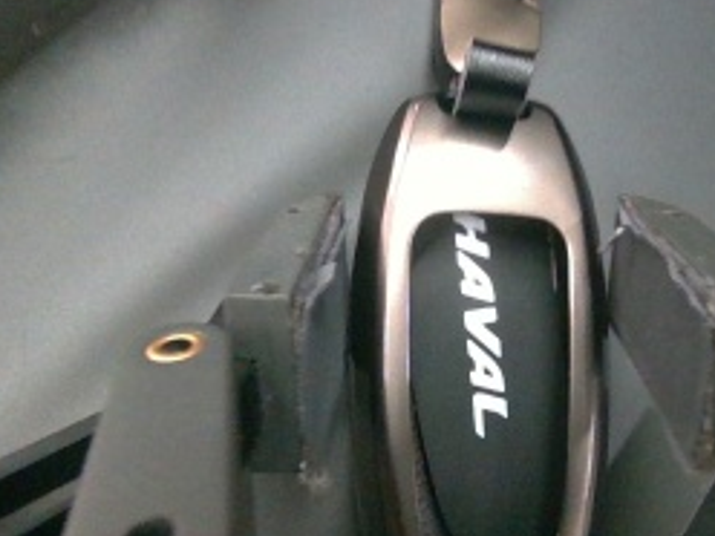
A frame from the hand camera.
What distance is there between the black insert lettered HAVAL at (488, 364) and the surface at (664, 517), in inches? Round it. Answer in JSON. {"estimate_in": 2}
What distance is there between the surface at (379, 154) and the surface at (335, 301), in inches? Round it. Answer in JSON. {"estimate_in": 1}
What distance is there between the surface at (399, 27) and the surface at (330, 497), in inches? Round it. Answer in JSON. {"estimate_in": 4}
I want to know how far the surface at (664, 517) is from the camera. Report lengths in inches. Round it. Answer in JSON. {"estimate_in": 4}
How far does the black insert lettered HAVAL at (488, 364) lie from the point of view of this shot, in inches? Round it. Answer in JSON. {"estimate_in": 4}
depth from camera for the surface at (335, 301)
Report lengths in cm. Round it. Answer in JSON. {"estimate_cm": 9}
